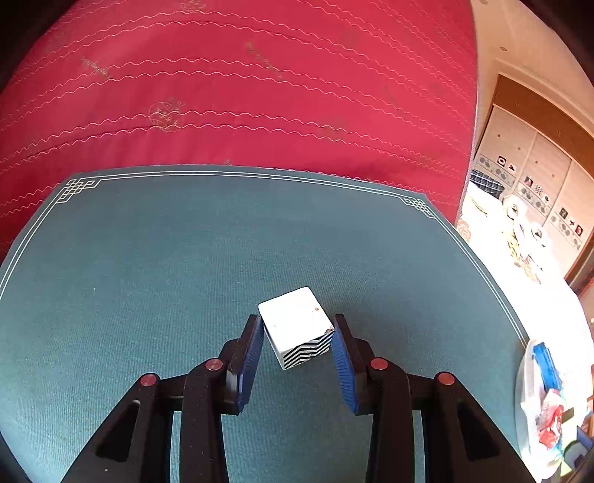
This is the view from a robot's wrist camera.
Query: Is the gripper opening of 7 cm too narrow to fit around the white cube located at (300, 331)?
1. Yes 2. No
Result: 2.
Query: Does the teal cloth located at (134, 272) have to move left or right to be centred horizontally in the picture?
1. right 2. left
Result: 1.
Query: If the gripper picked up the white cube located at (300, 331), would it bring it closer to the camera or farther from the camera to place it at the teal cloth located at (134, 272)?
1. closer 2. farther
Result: 2.
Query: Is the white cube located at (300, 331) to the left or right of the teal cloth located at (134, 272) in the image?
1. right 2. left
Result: 1.
